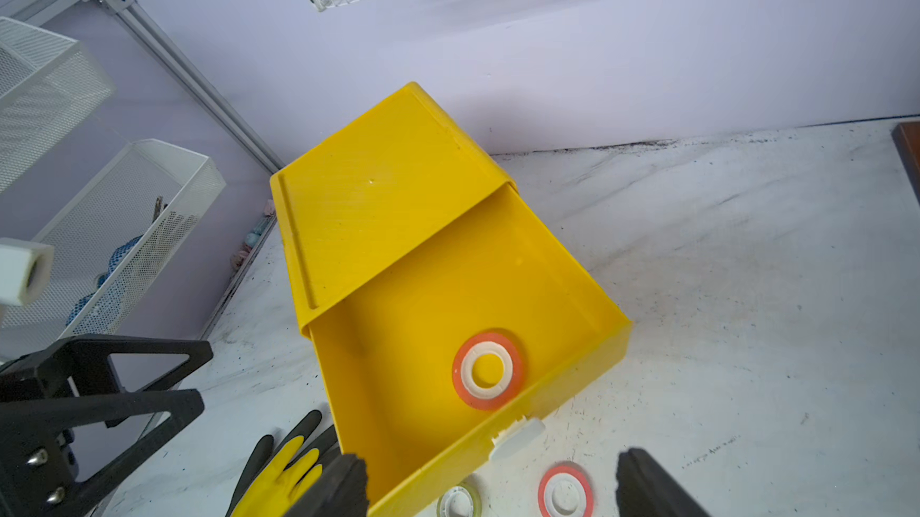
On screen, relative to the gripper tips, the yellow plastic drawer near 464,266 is higher.
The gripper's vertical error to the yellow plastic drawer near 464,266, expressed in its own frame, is 5.7 cm down.
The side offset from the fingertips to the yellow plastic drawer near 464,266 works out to 2.4 cm to the left.
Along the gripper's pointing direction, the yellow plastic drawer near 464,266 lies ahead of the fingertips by 22.8 cm.
